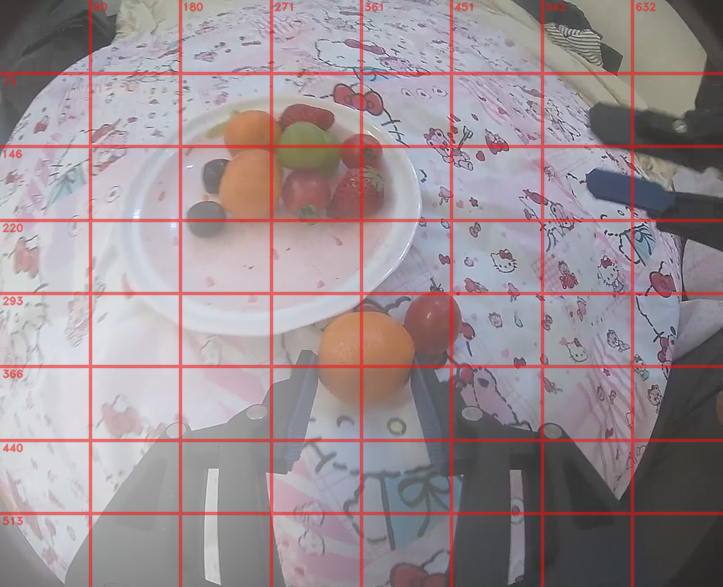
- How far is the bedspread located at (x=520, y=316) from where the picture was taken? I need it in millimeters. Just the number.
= 161
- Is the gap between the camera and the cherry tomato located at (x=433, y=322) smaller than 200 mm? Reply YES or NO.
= YES
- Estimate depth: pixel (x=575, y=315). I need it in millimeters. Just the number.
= 157
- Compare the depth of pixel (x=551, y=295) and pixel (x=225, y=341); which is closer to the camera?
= pixel (x=225, y=341)
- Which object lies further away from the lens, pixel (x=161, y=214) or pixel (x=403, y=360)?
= pixel (x=161, y=214)
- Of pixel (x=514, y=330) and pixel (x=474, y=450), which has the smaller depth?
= pixel (x=474, y=450)
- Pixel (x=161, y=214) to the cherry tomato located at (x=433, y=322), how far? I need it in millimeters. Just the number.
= 183
